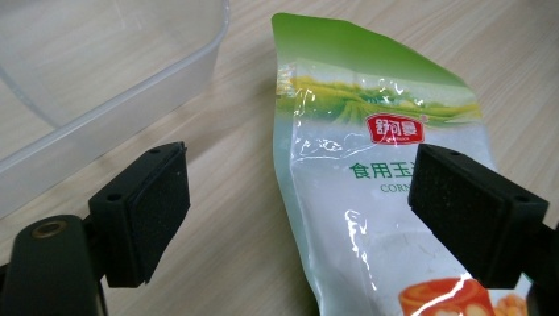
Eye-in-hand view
the table near <224, 262> depth: 149 millimeters.
est. distance the green snack bag near <389, 191> to the point at <8, 100>: 205 millimeters.
the green snack bag near <389, 191> depth value: 147 millimeters.
the point at <218, 271> vs the point at <404, 115> nearer camera: The point at <218, 271>.
the point at <454, 204> depth estimate: 82 millimeters.
the point at <127, 202>/the point at <8, 100> closer to camera: The point at <127, 202>.
the point at <236, 48> distance from lens: 190 millimeters.
Distance (the point at <236, 48>, the table near <224, 262>): 134 millimeters.
